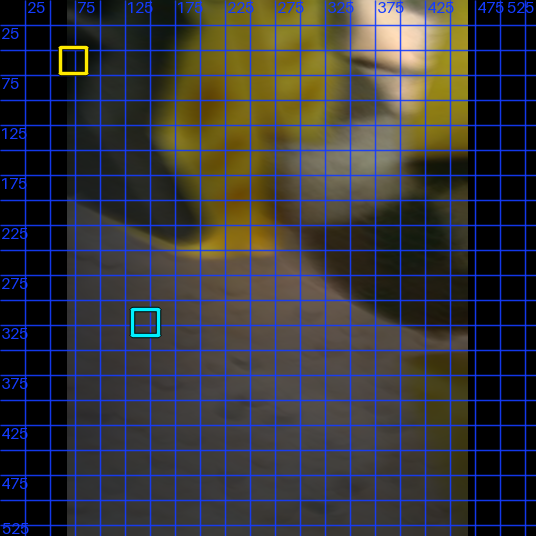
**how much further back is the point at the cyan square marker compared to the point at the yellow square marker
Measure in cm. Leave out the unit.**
6.9

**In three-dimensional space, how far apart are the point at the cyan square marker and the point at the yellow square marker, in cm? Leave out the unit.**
7.9

